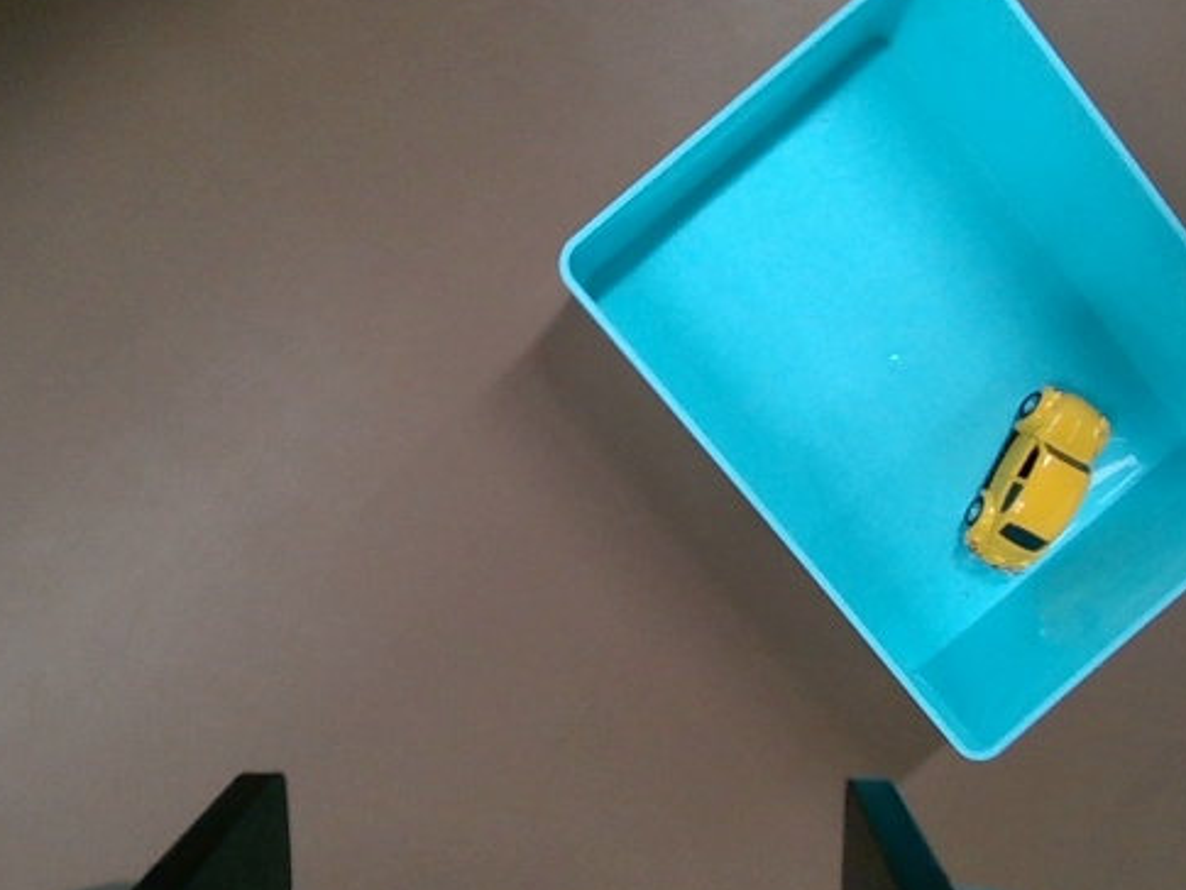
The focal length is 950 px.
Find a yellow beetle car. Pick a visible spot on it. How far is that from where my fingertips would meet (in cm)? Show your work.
Where the fingertips would meet: at (576, 800), depth ≈ 16.4 cm
Yellow beetle car: at (1028, 502), depth ≈ 51.4 cm
Ahead = object depth − fingertip depth = 51.4 − 16.4 = 35.0 cm
Right of the fingertips ≈ 22.3 cm
Down from the fingertips ≈ -3.5 cm
Distance = √(ahead² + right² + down²) = √(35.0² + 22.3² + (-3.5)²) = 41.6 cm
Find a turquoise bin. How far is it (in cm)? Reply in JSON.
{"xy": [908, 233], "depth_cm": 53.3}
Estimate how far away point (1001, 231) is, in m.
0.536
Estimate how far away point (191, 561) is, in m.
0.517
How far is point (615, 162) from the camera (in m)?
0.517
